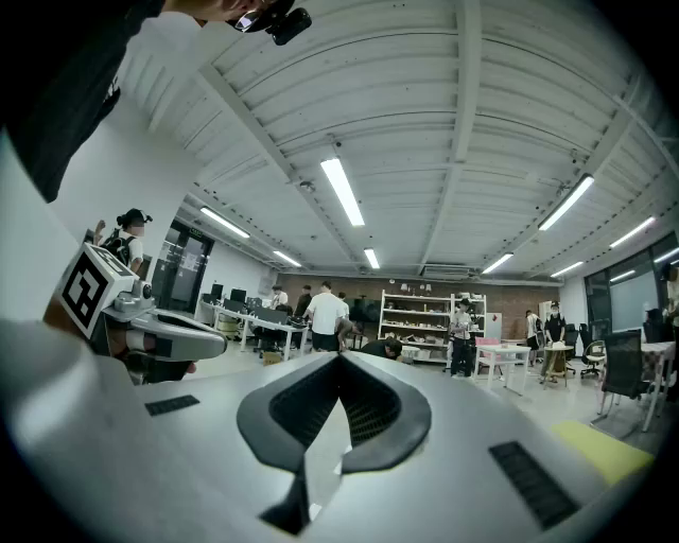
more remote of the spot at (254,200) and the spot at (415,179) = The spot at (254,200)
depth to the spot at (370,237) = 345 cm
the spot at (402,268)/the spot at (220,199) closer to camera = The spot at (220,199)
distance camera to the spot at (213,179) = 209 cm
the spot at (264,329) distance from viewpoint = 318 cm
